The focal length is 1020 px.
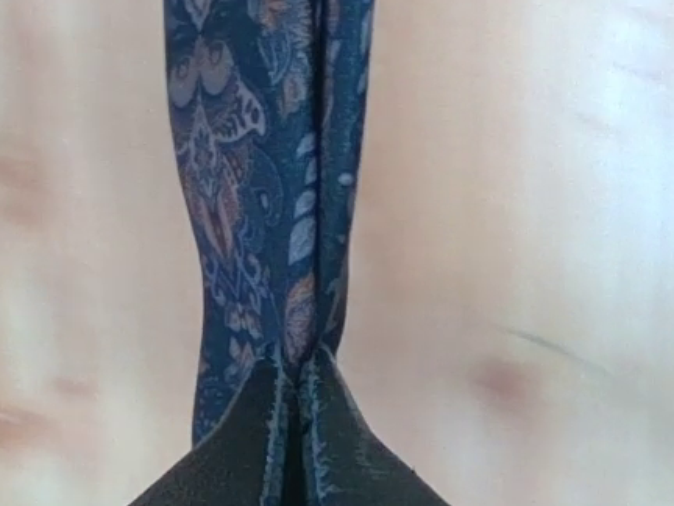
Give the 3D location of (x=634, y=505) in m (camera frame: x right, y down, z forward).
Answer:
(0.091, 0.078, 0.316)

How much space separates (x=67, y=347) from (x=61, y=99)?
8.2 centimetres

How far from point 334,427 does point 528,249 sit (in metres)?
0.200

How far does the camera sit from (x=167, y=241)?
0.321 meters

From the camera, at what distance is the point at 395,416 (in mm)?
322

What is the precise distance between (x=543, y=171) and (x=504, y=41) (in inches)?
1.54

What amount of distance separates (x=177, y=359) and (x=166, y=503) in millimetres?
243

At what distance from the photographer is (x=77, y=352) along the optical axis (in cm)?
33.5

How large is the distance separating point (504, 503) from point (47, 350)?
0.518 ft

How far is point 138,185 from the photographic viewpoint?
0.318m

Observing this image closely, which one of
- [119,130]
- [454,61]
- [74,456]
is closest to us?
[454,61]

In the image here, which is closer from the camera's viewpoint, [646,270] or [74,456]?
[646,270]

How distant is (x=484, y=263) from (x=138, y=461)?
0.135 meters

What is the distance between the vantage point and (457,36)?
11.51 inches

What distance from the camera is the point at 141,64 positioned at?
0.309 metres

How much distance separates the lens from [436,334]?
12.35 inches

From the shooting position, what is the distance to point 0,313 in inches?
13.24

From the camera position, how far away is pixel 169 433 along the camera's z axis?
1.103ft

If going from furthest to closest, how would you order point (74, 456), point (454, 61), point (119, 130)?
point (74, 456) > point (119, 130) > point (454, 61)

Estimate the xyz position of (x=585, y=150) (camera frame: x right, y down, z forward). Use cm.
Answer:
(7.1, -2.9, 29.4)

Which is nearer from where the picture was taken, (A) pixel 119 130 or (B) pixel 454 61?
(B) pixel 454 61

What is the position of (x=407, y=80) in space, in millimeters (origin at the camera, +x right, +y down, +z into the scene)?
(20, -50, 297)

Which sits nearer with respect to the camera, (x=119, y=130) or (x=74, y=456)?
(x=119, y=130)
